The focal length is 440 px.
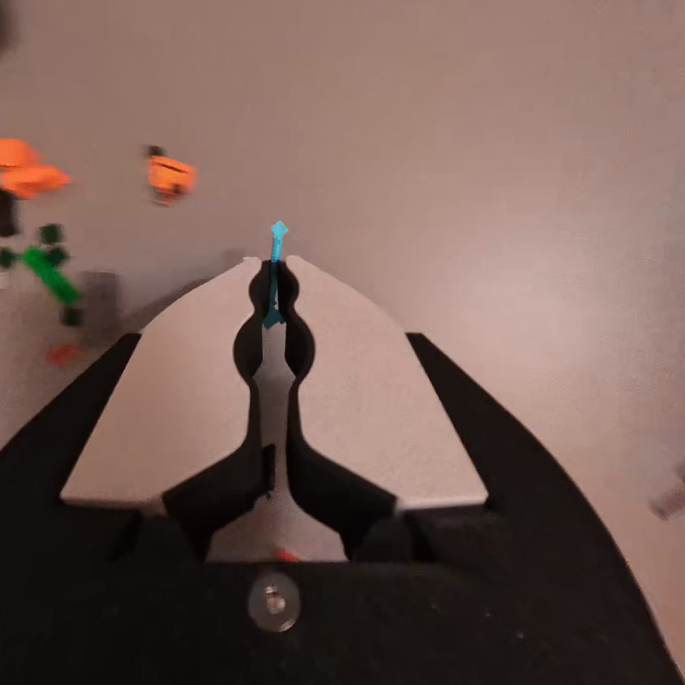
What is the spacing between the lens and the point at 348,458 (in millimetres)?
73

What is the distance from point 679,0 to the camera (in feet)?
0.636

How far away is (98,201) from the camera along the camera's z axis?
7.04 inches

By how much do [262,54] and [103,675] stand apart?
8.37 inches

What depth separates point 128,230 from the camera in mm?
181

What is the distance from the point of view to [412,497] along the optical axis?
0.069 m

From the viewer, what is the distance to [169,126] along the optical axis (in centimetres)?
17.9

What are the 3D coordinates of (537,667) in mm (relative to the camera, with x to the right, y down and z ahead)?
(18, 32, 53)

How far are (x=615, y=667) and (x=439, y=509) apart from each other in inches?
0.88

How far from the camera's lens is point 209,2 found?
0.580 ft

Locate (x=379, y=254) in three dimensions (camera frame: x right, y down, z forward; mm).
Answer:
(14, -39, 191)

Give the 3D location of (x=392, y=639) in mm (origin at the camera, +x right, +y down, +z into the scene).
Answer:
(4, 31, 52)

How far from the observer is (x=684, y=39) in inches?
7.68

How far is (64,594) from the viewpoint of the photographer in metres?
0.049
